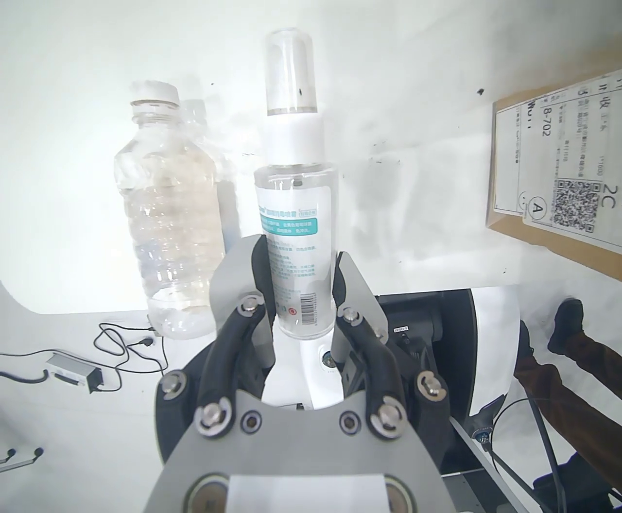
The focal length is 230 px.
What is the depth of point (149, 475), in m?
1.371
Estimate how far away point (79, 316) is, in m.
1.018
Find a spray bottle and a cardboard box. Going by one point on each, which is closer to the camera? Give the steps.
Spray bottle: at (297, 187), depth: about 9.6 cm
Cardboard box: at (512, 227), depth: about 16.4 cm
Depths: 9.6 < 16.4
Answer: spray bottle
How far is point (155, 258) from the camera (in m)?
0.173
